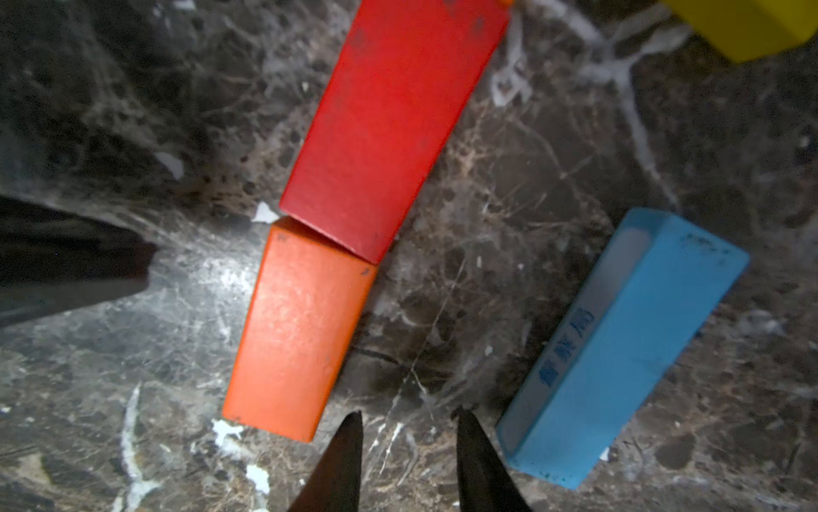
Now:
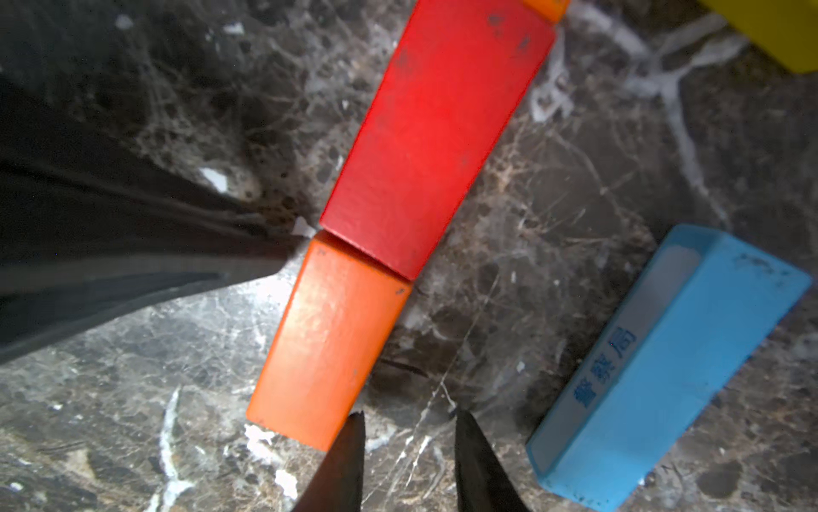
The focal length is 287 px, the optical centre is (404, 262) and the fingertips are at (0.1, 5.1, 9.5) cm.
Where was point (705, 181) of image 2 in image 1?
[657, 166]
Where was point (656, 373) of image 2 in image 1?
[613, 350]
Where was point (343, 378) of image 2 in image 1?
[316, 368]
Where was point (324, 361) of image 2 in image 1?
[295, 351]
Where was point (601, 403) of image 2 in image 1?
[563, 382]
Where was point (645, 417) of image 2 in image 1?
[603, 393]
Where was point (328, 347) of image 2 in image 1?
[298, 336]
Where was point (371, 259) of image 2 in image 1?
[334, 243]
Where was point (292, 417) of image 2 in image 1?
[267, 410]
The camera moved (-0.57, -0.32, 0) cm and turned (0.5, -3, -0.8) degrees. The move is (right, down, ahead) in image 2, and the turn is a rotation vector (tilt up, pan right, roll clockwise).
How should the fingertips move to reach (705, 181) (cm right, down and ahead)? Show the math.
In image 1: (657, 166)
Lens distortion: small, but non-square pixels can throw off triangulation
Depth by eye ≈ 8.0 cm
Right of the camera ≈ 8.4 cm
Down from the camera ≈ -2.1 cm
From the fingertips = (right, down, depth) - fingertips = (8.4, -2.1, 8.0) - (0.1, 5.1, 9.5) = (8.3, -7.2, -1.5) cm
Is that point where the fingertips would close? no
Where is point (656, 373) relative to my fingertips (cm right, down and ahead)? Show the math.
In image 1: (613, 350)
Lens distortion: small
With the camera's turn undone = (613, 350) rotated by (-0.5, 3, 0.8) degrees = (636, 360)
Disparity in x = 636 - 656 = -20 px
Pixels from centre = 636 - 404 = 232 px
Depth = (focal length × move right - pixels from centre × move ahead) / disparity = (287 × (-0.57) - 232 × 0) / (-20) = (-163.59 - 0) / (-20) = -163.59 / (-20) = 8.2 cm
Right of the camera ≈ 7.2 cm
Down from the camera ≈ 2.9 cm
From the fingertips = (right, down, depth) - fingertips = (7.2, 2.9, 8.2) - (0.1, 5.1, 9.5) = (7.1, -2.2, -1.3) cm
Is that point where the fingertips would close? no
